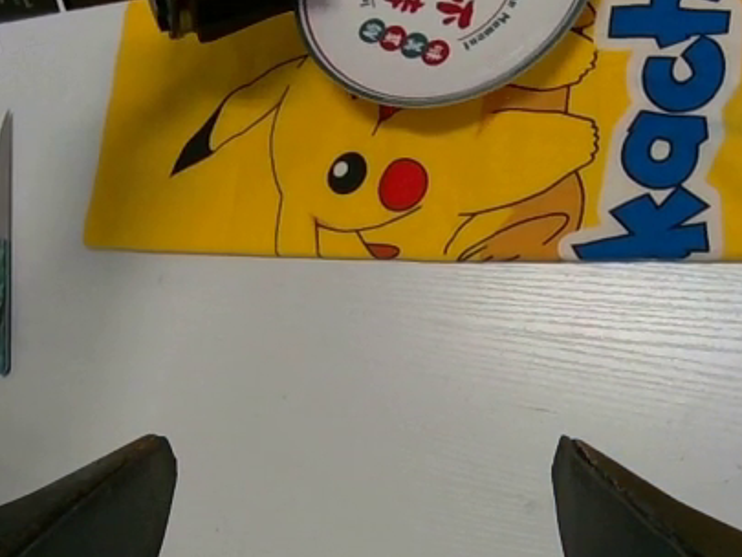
For the yellow cloth near [578, 162], what's the left/right correction for the gripper? Reply in plain English. The horizontal offset in the image from the tool tip to the yellow cloth near [578, 162] is 11.4 centimetres to the right.
tcp to the yellow cloth near [578, 162] along the approach axis, how far
Reply in plain English. Measured along the approach axis, the fingertips are short of the yellow cloth near [578, 162] by 28.4 centimetres.
